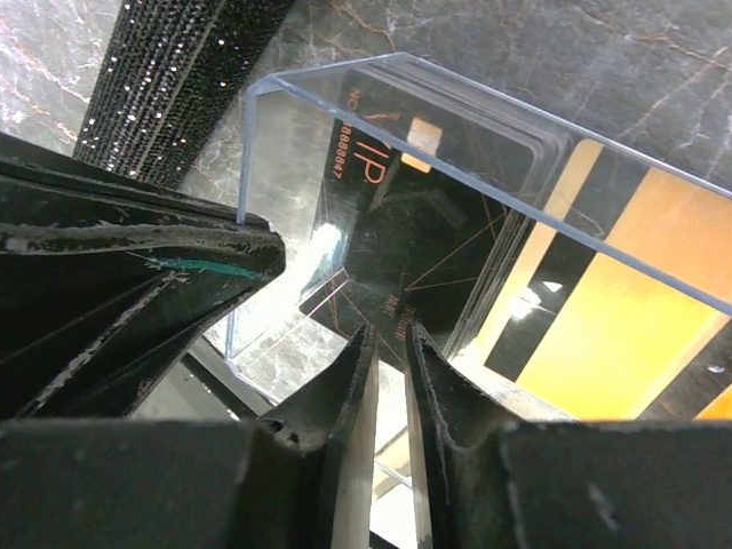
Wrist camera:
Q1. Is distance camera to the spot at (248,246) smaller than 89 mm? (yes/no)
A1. No

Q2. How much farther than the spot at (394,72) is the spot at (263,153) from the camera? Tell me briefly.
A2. 66 mm.

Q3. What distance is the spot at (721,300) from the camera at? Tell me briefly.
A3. Roughly 125 mm.

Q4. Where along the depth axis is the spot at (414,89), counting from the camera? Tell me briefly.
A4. Close to 122 mm.

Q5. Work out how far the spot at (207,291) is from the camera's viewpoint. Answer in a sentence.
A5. I'd say 118 mm.

